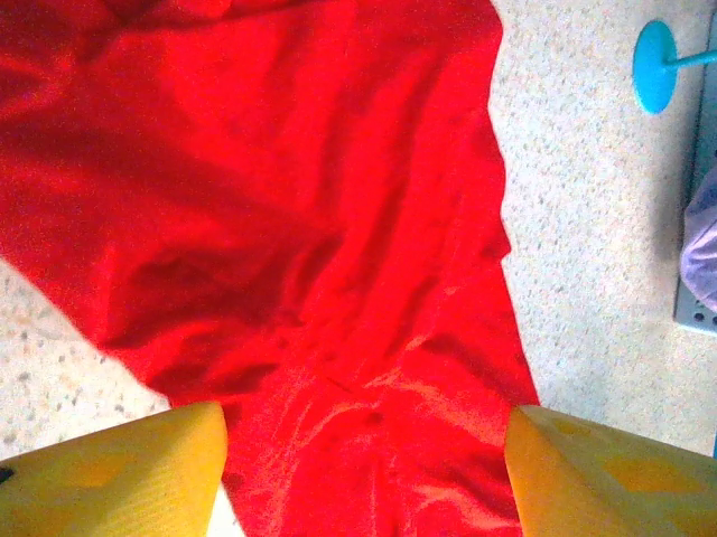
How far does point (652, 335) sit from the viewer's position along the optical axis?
0.43 metres

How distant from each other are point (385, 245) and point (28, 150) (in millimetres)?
150

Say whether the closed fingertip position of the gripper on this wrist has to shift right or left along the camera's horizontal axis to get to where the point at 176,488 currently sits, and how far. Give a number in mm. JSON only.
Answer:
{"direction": "left", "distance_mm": 31}

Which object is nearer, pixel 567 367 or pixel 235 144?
pixel 235 144

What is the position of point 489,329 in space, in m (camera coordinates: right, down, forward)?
(0.084, 0.040, 0.282)

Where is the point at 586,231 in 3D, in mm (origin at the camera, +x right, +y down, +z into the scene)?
(181, -29, 344)

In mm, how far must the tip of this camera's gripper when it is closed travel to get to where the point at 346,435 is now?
145

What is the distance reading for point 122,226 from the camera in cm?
16.3

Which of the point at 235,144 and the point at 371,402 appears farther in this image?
the point at 371,402

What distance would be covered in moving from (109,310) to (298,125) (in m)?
0.11

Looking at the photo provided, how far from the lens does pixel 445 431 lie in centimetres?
27.0

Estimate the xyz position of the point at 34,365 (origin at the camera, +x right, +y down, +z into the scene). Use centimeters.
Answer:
(-12.0, 3.6, 15.9)

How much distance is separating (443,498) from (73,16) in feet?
1.00

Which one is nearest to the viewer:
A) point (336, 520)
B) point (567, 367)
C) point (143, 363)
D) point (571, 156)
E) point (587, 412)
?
point (143, 363)

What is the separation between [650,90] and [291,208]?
1.144 feet

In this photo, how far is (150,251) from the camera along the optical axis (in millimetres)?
168

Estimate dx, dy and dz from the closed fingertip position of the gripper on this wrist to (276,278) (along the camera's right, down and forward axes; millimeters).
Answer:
(-38, -30, 100)

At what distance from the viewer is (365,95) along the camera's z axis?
21.3cm

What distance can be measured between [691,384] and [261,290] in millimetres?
552

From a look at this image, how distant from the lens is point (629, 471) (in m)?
0.07

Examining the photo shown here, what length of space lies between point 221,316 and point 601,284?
0.32 meters

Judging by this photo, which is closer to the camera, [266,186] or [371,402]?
[266,186]

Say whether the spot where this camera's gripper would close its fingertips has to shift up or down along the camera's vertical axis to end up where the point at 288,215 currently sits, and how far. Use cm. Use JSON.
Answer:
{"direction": "up", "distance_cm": 5.8}

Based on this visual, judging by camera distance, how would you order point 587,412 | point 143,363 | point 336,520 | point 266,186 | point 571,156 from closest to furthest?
point 143,363, point 266,186, point 336,520, point 571,156, point 587,412

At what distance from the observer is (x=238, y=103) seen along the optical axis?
18.0cm

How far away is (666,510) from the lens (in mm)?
56

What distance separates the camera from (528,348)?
1.057 feet
